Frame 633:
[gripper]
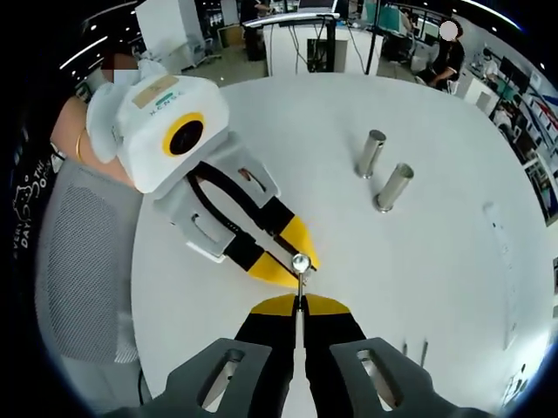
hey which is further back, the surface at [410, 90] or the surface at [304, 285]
The surface at [410, 90].
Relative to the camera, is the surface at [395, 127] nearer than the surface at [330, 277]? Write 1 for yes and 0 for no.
0
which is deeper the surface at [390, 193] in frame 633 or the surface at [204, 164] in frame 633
The surface at [390, 193] in frame 633.
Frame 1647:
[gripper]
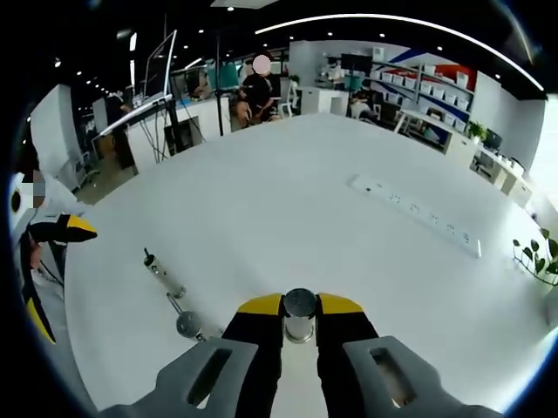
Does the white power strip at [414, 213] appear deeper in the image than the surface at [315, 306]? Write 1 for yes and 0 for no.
1
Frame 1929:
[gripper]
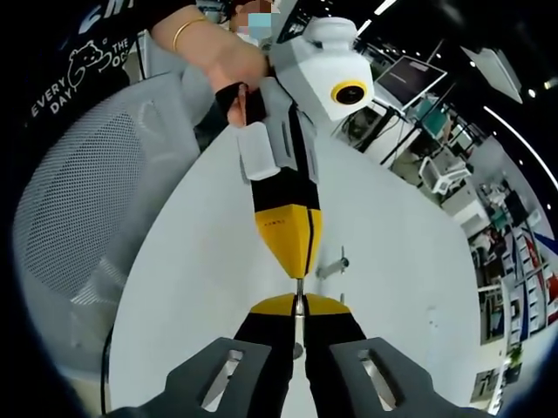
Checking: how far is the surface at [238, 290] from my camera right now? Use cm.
21 cm.
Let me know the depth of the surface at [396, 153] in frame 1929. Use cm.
184 cm.
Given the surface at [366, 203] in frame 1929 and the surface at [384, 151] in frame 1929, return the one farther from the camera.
The surface at [384, 151] in frame 1929.
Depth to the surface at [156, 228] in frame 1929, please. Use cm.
20 cm.
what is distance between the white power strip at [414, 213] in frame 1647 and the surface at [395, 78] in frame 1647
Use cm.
536 cm.
